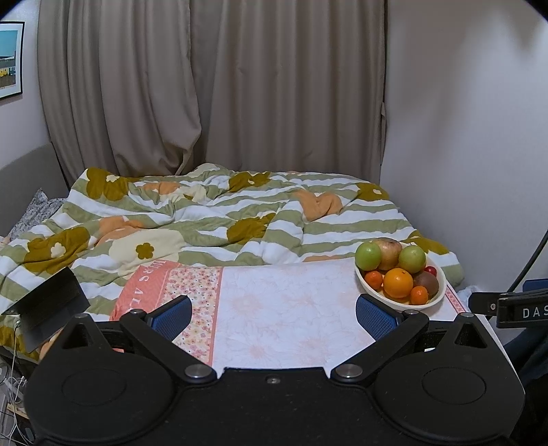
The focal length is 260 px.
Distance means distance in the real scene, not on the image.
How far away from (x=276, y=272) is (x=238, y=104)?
120.5cm

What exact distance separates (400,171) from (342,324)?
1178 millimetres

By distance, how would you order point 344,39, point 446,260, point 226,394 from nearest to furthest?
point 226,394 → point 446,260 → point 344,39

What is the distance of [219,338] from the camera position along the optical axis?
1.236 ft

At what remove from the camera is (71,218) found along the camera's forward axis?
2.922 feet

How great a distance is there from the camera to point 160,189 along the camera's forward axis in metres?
1.125

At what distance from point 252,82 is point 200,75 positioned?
30.0 cm

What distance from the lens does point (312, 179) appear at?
1374 millimetres

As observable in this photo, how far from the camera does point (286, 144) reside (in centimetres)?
148.9

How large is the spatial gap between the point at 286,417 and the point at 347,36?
5.501ft

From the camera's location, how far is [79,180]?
95.4cm

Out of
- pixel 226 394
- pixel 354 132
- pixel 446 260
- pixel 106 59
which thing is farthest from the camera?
pixel 354 132

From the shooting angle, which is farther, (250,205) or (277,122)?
(277,122)

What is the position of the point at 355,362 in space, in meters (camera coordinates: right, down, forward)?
(0.024, 0.036, 0.066)

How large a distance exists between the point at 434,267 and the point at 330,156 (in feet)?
4.120

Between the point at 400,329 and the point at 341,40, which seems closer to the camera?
the point at 400,329

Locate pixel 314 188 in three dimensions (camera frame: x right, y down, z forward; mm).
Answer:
(203, -259, 1274)

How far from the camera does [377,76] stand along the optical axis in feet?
3.940

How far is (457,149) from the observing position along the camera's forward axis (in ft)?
2.653

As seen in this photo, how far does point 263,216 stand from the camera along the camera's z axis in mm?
1020

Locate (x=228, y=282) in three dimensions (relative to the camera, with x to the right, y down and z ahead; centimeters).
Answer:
(-8.7, 8.2, 48.2)

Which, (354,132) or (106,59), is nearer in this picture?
(106,59)

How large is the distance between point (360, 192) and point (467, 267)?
636mm
